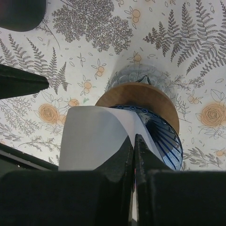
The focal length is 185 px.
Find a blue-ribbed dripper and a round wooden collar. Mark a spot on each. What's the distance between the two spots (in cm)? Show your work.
Blue-ribbed dripper: at (165, 137), depth ≈ 17.5 cm
Round wooden collar: at (139, 100), depth ≈ 19.2 cm
Difference across the image ≈ 4.4 cm
Depth difference = 19.2 - 17.5 = 1.7 cm
Total distance = sqrt(difference across the image^2 + depth difference^2) = sqrt(4.4^2 + 1.7^2) = 4.7 cm
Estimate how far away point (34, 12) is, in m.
0.248
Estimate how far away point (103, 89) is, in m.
0.307
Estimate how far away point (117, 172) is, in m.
0.075
